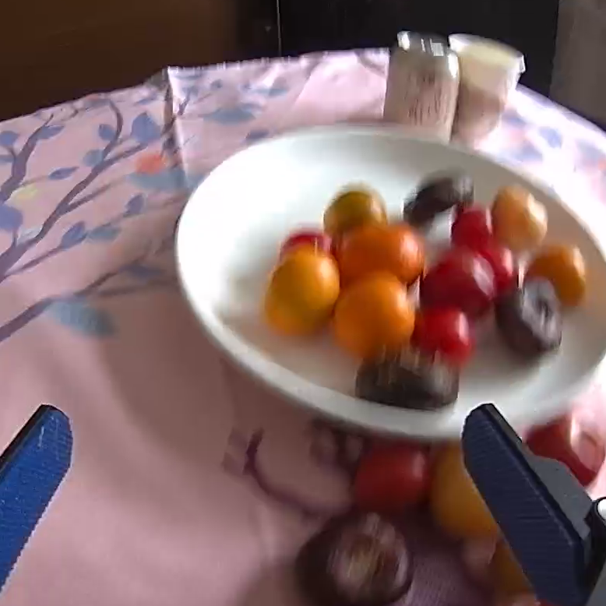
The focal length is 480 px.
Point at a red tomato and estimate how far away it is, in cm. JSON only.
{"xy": [391, 479], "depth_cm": 16.2}
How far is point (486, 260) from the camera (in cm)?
24.2
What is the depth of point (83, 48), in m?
0.916
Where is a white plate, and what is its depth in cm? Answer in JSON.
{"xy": [274, 187], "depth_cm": 31.5}
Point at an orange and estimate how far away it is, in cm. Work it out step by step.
Position in the image: (374, 317)
Opposite edges: (335, 334), (409, 299)
Apparent span = sqrt((409 - 335)**2 + (334 - 299)**2) = 82 px
Actual span ~ 3.7 cm
Depth = focal length * actual span / apparent span = 480 * 3.7 / 82 = 21.7 cm
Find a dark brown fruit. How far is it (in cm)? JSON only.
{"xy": [352, 567], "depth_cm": 14.0}
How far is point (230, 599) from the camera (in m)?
0.148
